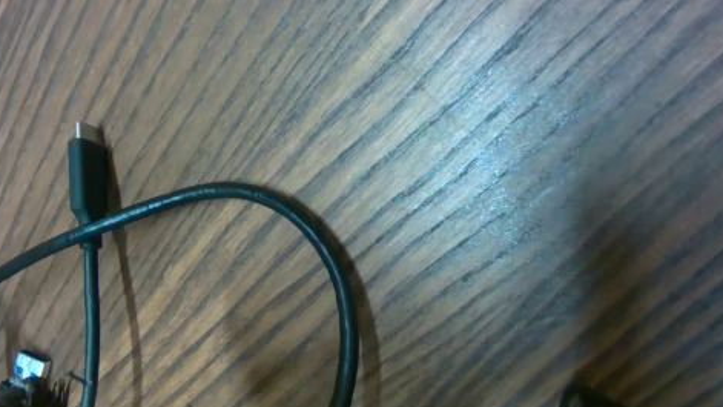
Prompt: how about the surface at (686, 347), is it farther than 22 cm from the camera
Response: Nope.

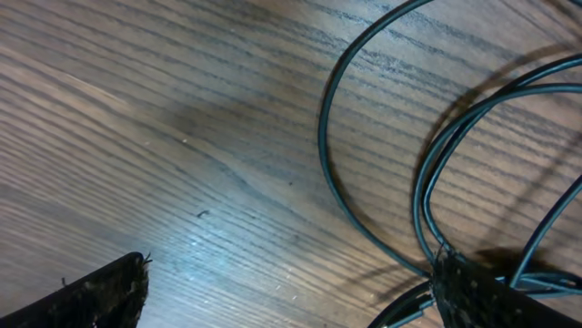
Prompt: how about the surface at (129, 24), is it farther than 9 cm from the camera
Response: Yep.

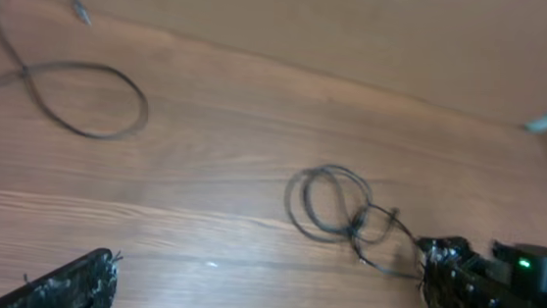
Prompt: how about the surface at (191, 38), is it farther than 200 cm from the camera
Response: Nope.

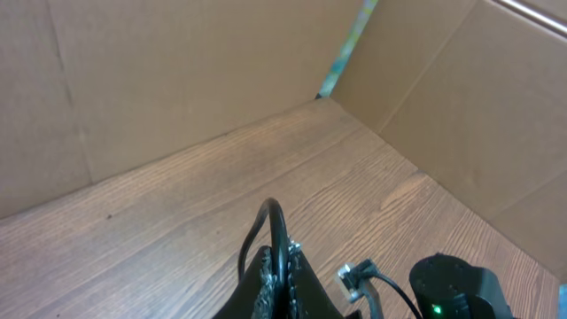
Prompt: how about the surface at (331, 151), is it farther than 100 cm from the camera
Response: Nope.

